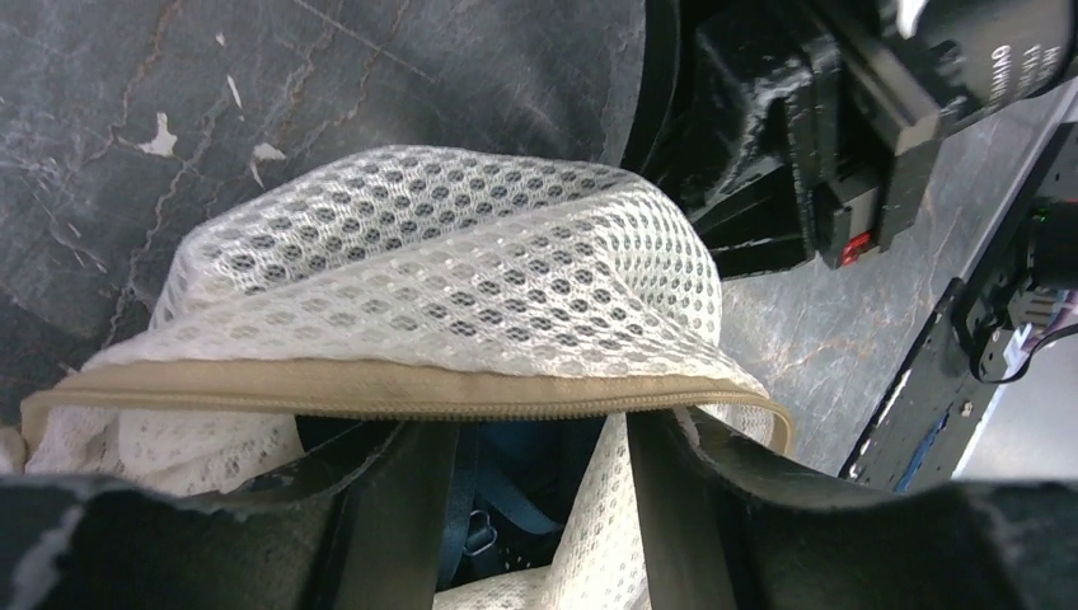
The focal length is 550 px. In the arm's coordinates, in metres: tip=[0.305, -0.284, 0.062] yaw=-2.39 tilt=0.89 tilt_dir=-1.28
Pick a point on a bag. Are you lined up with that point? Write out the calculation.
Bag: pixel (446, 286)
Where the gripper would land, going straight down: (471, 345)
Error right in the image ≈ -0.036 m
Error up in the image ≈ 0.028 m
Image right, in the arm's axes = (cos(yaw), sin(yaw)) = (cos(-2.39), sin(-2.39)) = (-0.731, -0.683)
Image up, in the arm's axes = (-sin(yaw), cos(yaw)) = (0.683, -0.731)
Move = error right * image right + error up * image up = -0.036 * (-0.731, -0.683) + 0.028 * (0.683, -0.731) = (0.045, 0.004) m
Target = tip + move = (0.305, -0.284) + (0.045, 0.004) = (0.350, -0.280) m
Distance to move = sqrt(0.045^2 + 0.004^2) = 0.045 m
Lined up (within 0.02 m)? 0.045 >= 0.02, so no
